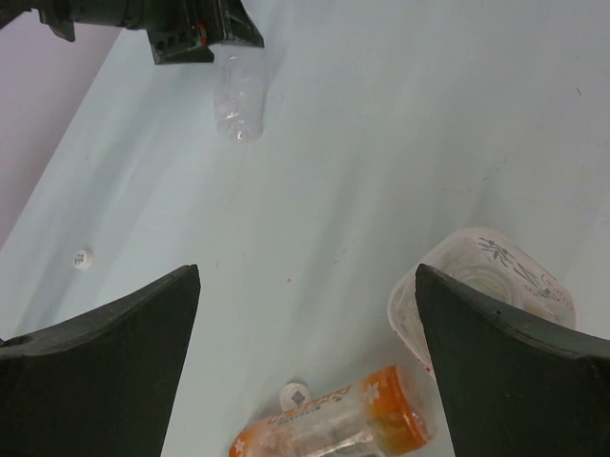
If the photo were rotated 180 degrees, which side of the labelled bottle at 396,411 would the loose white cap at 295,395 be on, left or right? right
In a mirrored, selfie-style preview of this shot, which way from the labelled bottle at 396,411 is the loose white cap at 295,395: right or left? right
